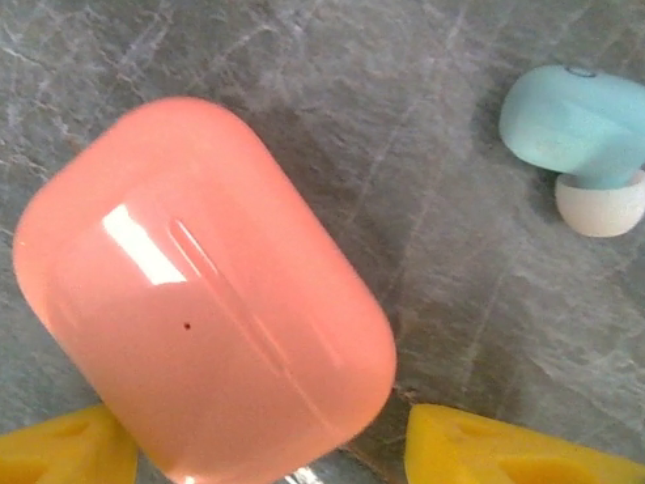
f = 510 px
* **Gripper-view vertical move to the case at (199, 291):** up
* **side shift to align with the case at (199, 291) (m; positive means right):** -0.010
